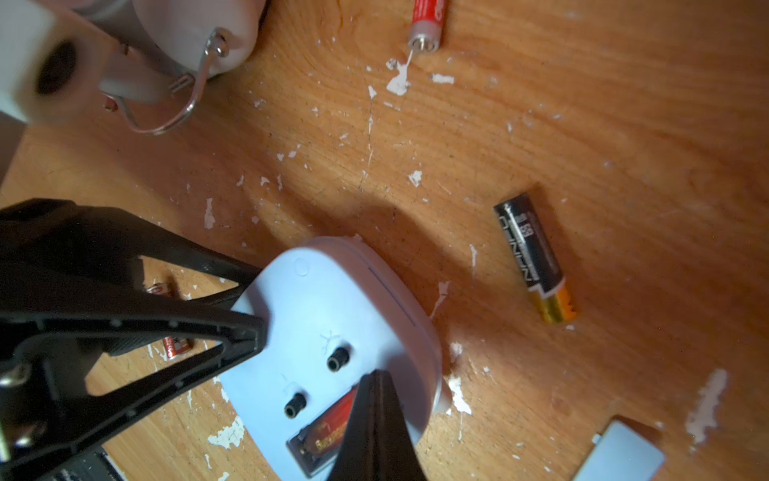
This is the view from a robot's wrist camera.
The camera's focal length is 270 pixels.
Must the jaws be moved left so they line up with the black battery near [535, 257]?
Answer: no
Are you pointing at the red battery near [333, 425] closely enough that the miss is under 0.04 meters?
Answer: yes
tool tip to the pale blue alarm, in tool frame
Answer: About 0.018 meters to the left, 0.014 meters up and 0.020 meters forward.
by how far is the black battery near [535, 257] above or below the gripper axis in the wrist cam image
Answer: Just 0.034 meters up.
How much more forward travel do the fingers need to be level with the black battery near [535, 257]?
Answer: Around 0.027 meters forward.
